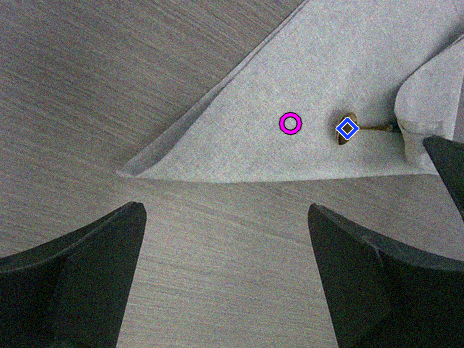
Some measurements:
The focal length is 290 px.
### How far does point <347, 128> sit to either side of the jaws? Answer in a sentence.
The sideways correction needed to align the end effector with point <347, 128> is 14.5 centimetres right.

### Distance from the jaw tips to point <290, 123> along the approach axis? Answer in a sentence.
The approach depth from the fingertips to point <290, 123> is about 17.2 centimetres.

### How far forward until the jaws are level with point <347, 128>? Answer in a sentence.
Measured along the approach axis, the fingertips are short of point <347, 128> by 18.3 centimetres.

